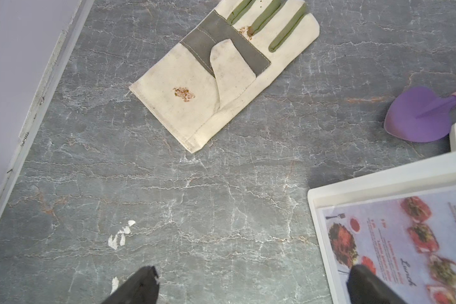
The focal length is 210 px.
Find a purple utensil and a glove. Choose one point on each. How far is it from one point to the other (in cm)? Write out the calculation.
Purple utensil: at (417, 120), depth ≈ 28.0 cm
Glove: at (229, 59), depth ≈ 29.9 cm
Gap in the image plane ≈ 26.1 cm
Depth gap = 29.9 - 28.0 = 1.9 cm
Distance = √(gap in the image plane² + depth gap²) = √(26.1² + 1.9²) = 26.2 cm
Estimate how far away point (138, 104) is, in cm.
29.6
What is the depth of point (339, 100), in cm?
29.6
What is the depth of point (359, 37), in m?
0.32
